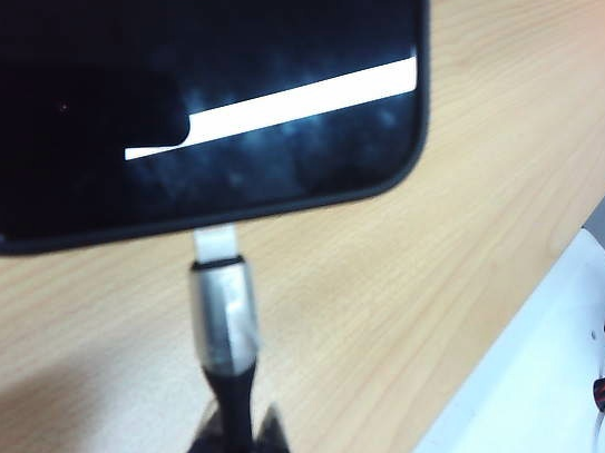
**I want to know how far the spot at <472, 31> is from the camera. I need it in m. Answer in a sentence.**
Measured from the camera, the spot at <472, 31> is 0.319 m away.

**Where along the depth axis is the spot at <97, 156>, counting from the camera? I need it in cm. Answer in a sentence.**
From the lens, the spot at <97, 156> is about 6.9 cm away.

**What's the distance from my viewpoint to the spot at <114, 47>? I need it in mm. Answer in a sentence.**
Along the camera's viewing axis, the spot at <114, 47> is 66 mm out.

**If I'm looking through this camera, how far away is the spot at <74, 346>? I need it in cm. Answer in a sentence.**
The estimated depth of the spot at <74, 346> from the camera is 13.3 cm.

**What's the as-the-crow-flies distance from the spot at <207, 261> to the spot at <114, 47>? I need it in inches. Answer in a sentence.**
A straight line from the spot at <207, 261> to the spot at <114, 47> would be 1.4 in long.

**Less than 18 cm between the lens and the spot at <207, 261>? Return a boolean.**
True

